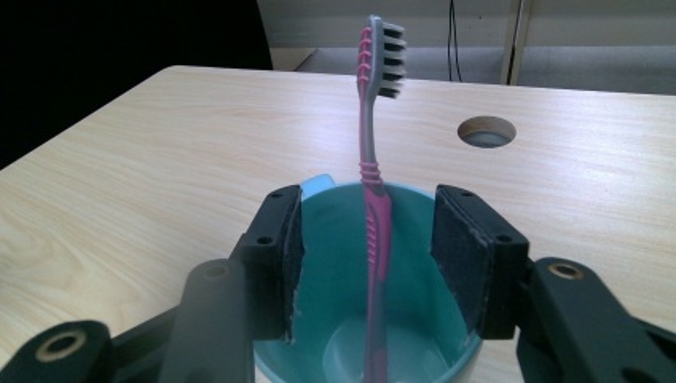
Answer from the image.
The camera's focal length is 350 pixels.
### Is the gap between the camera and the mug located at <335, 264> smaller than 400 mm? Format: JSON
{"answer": true}

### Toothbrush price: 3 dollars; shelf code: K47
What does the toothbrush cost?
The toothbrush costs 3 dollars.

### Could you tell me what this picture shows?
A pink and grey toothbrush stands in a teal cup on a light wooden table, with a black gripper's fingers on either side.

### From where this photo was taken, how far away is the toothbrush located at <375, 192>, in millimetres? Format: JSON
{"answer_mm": 124}

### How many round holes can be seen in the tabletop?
There is one round hole in the tabletop.

